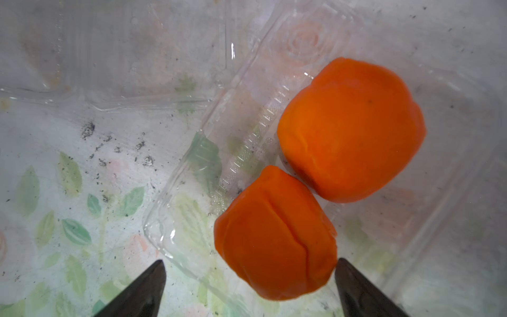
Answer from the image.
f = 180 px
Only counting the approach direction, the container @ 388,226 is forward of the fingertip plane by two inches.
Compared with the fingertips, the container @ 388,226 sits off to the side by four inches to the right.
